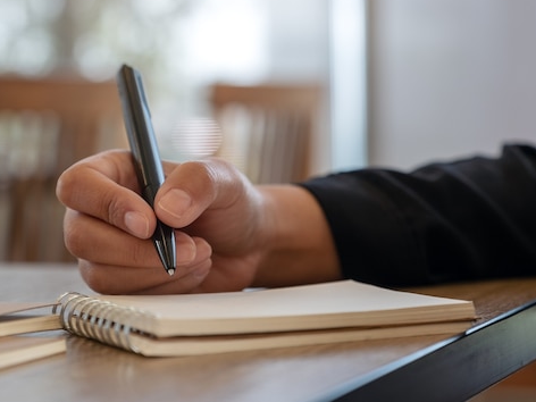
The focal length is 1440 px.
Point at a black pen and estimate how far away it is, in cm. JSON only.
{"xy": [145, 153], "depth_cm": 92.4}
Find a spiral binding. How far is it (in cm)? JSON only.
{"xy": [99, 319], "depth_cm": 78.3}
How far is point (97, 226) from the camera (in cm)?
89.2
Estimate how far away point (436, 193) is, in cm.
103.5
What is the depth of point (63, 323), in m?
0.81
